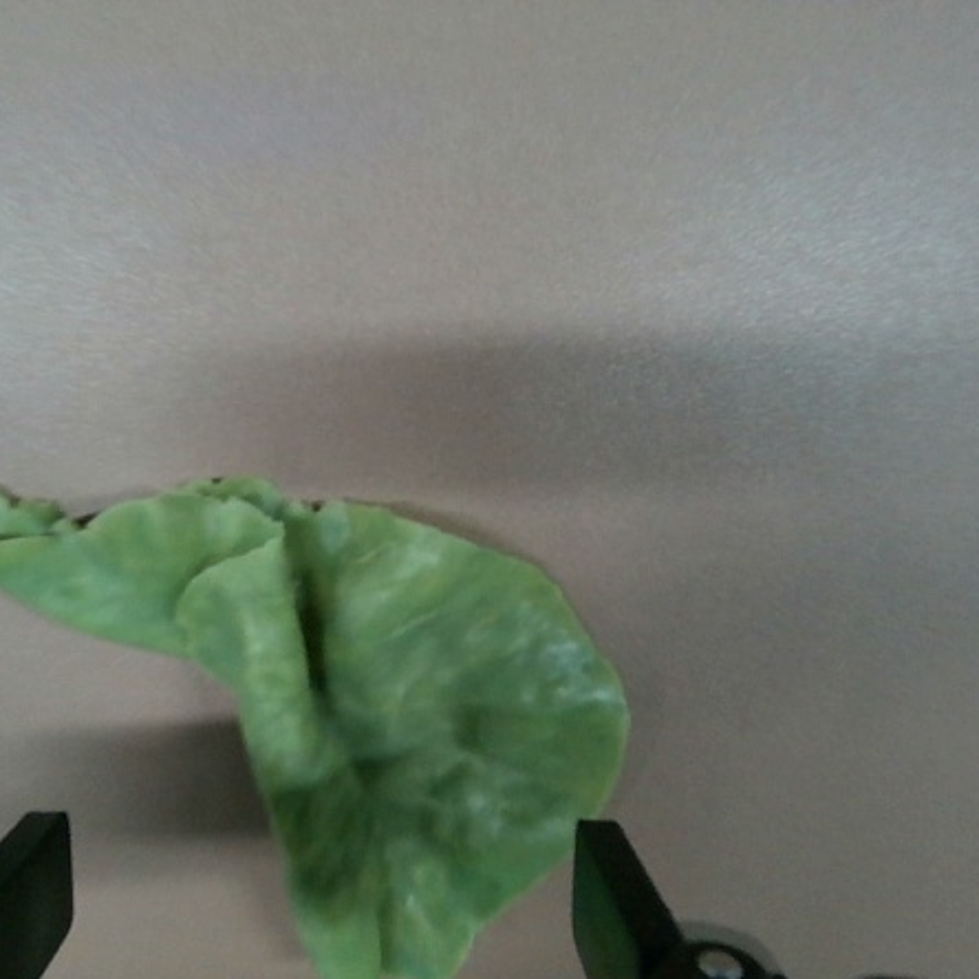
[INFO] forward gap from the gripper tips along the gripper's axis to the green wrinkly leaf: 2cm.
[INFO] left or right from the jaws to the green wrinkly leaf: Right.
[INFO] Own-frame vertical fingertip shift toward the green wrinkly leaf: Up.
